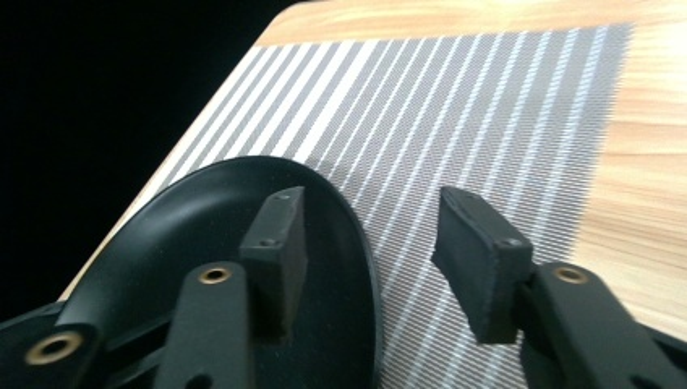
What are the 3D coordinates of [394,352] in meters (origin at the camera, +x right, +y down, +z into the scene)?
(0.021, 0.065, 0.145)

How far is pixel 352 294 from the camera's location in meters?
0.16

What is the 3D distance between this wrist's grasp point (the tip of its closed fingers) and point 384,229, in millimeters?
67

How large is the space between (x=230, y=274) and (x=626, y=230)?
14.2 centimetres

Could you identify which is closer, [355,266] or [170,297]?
[355,266]

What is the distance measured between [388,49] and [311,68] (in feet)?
0.21

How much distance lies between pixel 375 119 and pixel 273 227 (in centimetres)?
15.6

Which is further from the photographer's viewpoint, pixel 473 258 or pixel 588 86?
pixel 588 86

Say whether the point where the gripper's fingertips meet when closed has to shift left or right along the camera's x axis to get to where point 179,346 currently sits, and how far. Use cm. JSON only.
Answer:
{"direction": "left", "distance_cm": 3.4}

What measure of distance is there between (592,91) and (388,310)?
141mm

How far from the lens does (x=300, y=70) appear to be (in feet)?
0.95

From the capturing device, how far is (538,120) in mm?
171

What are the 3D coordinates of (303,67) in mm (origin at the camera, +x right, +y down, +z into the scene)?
(-32, -105, 291)

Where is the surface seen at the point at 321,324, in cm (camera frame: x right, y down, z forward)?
(-1.0, 6.0, 16.1)

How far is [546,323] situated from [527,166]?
0.381 feet

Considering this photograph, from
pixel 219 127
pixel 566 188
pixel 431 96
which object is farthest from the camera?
pixel 219 127

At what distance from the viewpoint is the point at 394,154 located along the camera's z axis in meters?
0.20

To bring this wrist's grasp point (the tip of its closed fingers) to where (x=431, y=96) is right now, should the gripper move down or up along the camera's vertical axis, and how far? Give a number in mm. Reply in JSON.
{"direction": "up", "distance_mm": 65}

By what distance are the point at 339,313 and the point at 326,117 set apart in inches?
5.40

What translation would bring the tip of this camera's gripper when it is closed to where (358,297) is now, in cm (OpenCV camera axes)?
(-0.2, 3.9, 4.1)

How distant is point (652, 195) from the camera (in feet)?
0.44

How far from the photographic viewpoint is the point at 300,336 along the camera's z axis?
6.41 inches

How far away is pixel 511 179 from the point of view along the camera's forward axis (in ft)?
0.53

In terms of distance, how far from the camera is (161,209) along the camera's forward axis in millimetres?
231

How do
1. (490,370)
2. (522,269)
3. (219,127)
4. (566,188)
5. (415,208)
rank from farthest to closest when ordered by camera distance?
(219,127), (415,208), (566,188), (490,370), (522,269)

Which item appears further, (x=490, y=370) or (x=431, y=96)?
(x=431, y=96)

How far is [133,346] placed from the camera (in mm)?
63
